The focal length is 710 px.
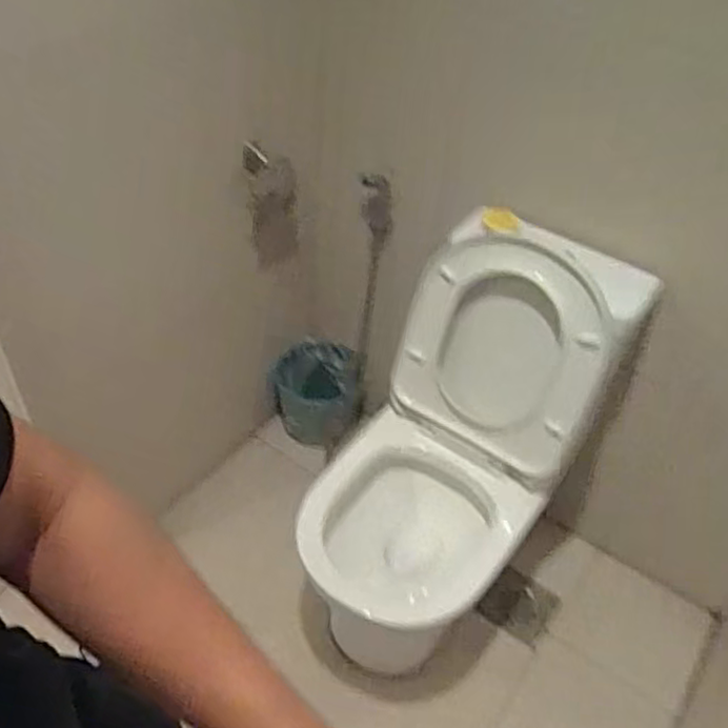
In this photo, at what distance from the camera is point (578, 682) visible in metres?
1.72

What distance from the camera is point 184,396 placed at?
1541 mm

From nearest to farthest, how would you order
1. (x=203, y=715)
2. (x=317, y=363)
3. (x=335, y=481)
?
1. (x=203, y=715)
2. (x=335, y=481)
3. (x=317, y=363)

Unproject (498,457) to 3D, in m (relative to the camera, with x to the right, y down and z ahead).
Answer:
(0.267, 0.187, 1.428)

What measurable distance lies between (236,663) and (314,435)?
154.7 cm

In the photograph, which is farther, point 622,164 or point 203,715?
point 622,164

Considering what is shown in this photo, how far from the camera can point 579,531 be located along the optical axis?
5.974 ft

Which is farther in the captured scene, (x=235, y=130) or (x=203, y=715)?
(x=235, y=130)

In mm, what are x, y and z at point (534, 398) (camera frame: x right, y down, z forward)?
(318, 65, 1345)

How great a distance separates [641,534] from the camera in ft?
5.80

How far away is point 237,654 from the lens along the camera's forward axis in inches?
16.37

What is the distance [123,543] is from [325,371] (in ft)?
5.04

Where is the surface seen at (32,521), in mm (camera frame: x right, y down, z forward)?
(-192, 91, 397)

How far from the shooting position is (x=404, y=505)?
1567 mm

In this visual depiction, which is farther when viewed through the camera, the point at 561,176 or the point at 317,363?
the point at 317,363

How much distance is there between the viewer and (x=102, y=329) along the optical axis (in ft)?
4.68

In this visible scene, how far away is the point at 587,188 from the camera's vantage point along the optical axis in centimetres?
140.1

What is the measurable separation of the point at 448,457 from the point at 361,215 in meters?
0.58

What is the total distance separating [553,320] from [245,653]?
0.96 m

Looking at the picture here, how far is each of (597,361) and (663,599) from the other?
818mm

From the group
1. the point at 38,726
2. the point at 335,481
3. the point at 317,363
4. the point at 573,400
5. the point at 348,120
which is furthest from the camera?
the point at 317,363

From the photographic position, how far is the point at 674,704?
1642mm

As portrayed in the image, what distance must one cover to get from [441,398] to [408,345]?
12.7 centimetres
